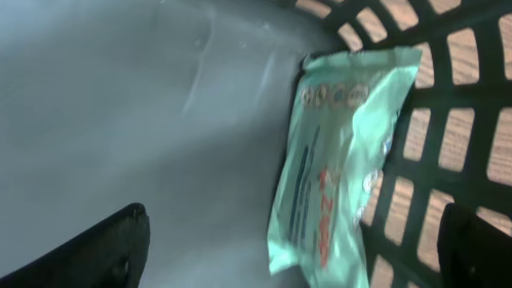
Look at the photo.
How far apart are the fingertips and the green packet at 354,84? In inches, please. The green packet at 354,84 is 3.2 in away.
